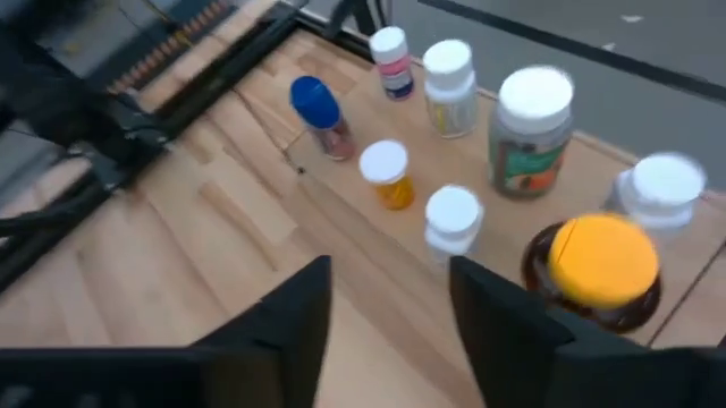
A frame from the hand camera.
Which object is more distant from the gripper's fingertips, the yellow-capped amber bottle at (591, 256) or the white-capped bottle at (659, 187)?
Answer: The white-capped bottle.
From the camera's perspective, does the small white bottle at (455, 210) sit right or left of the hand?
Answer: Right.
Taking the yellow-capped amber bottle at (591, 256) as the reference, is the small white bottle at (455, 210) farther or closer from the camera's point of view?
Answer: Farther.
